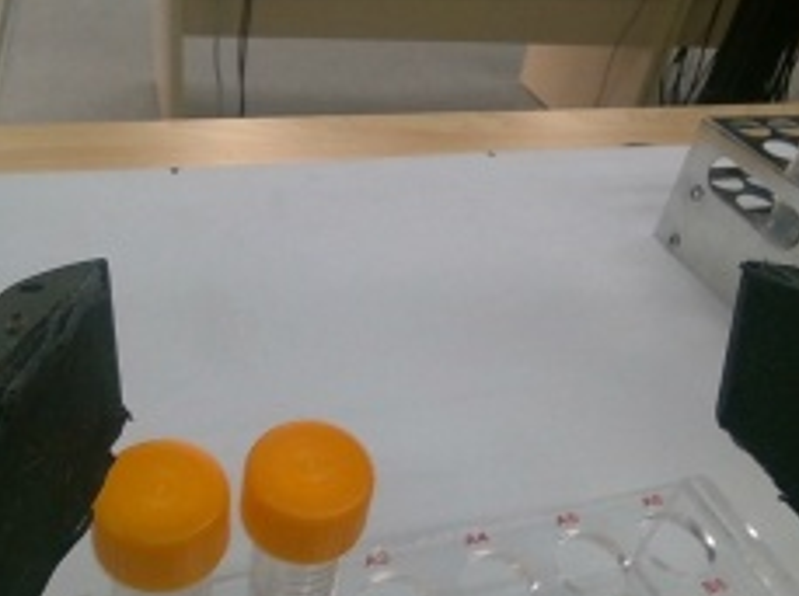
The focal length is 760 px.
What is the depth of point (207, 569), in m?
0.11
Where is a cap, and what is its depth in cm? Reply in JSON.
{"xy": [158, 531], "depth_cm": 10.7}
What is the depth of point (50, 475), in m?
0.08
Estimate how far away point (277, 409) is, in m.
0.29
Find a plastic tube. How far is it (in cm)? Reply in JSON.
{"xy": [308, 468], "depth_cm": 11.8}
